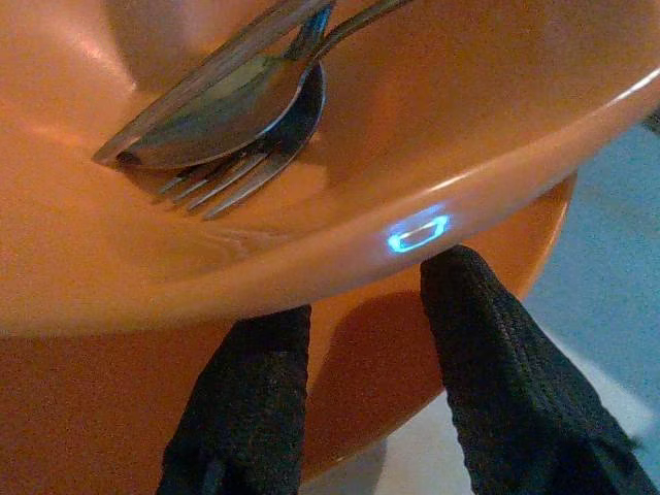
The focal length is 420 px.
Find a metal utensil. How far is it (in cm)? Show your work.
Position in the image: (266, 157)
Opposite edges: (188, 205), (324, 98)
Size in pixels = √((324 - 188)² + (205 - 98)²) = 173 px
Physical size ≈ 4.9 cm
Distance from the camera = focal length × physical size / size in pixels = 420 × 4.9 / 173 = 11.9 cm
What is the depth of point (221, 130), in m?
0.117
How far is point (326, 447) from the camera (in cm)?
8.4
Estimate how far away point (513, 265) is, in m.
0.099
